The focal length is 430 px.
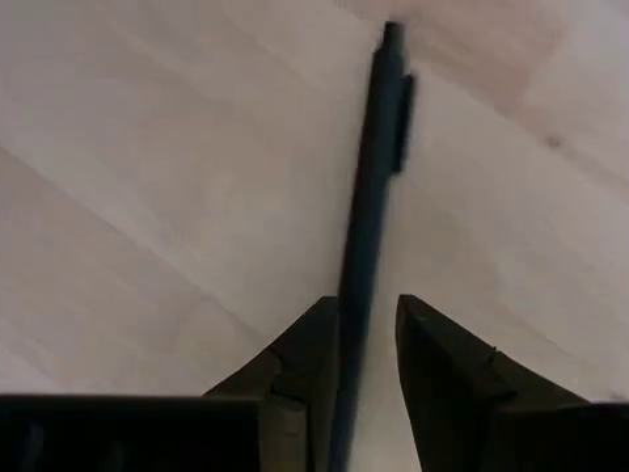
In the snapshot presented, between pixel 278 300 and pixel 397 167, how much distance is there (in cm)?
5.3

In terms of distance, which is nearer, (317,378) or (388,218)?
(317,378)

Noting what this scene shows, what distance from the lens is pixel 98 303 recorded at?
5.11 inches

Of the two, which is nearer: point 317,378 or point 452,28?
point 317,378

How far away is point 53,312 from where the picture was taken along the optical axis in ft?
0.43

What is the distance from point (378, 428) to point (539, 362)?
0.166ft

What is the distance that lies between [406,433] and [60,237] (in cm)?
11.9

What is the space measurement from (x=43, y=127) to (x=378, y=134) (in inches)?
4.07

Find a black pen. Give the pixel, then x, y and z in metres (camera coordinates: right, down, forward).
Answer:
(368,184), at (0.016, -0.015, 0.121)

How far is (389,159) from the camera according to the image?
122 millimetres

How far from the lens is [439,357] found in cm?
7.0

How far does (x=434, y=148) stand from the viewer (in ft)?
0.41

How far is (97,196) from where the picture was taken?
0.433 ft

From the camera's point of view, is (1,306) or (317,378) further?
(1,306)

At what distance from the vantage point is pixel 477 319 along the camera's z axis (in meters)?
0.12

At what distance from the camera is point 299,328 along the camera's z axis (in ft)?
0.27

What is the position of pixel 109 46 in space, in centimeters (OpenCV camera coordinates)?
(-6.4, -5.9, 13.5)

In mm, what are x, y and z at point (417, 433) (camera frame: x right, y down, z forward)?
(21, 41, 86)
